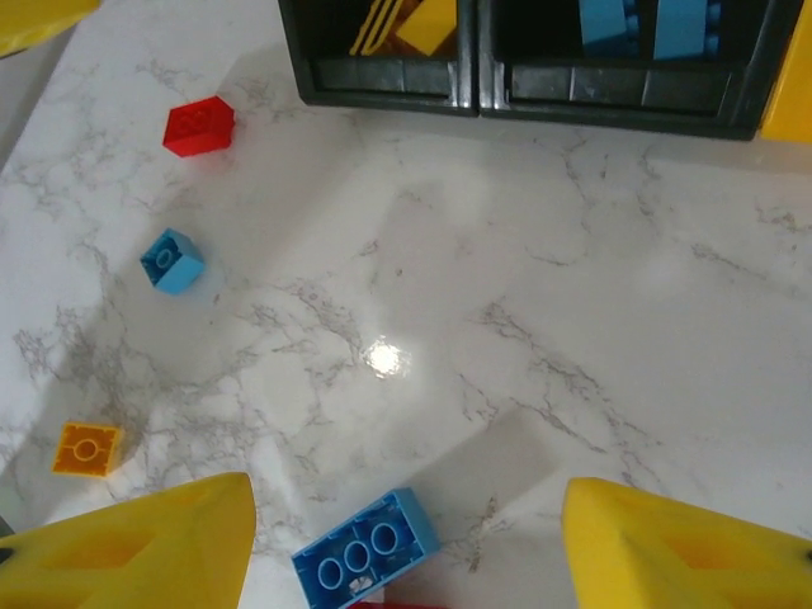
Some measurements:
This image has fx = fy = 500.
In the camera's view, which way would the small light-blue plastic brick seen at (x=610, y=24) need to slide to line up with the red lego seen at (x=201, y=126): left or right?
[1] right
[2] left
2

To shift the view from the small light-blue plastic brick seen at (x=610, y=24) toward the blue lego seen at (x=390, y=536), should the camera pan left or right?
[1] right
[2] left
2

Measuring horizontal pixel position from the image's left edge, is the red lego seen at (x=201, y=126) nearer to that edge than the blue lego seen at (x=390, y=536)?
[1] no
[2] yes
2

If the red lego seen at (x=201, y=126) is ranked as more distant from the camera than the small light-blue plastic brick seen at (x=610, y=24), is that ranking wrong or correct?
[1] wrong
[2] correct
2

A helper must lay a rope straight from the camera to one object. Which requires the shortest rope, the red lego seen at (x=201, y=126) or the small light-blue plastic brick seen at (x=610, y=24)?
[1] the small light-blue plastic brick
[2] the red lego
1

